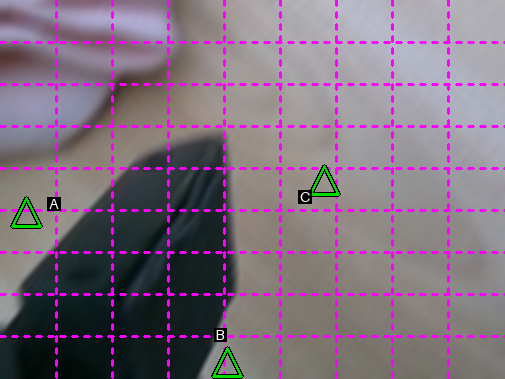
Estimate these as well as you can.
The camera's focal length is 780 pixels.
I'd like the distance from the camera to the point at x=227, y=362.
approximately 0.132m
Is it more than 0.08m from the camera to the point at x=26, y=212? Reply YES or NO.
YES
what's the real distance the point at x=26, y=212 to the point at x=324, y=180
approximately 0.053m
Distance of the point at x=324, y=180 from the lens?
approximately 0.142m
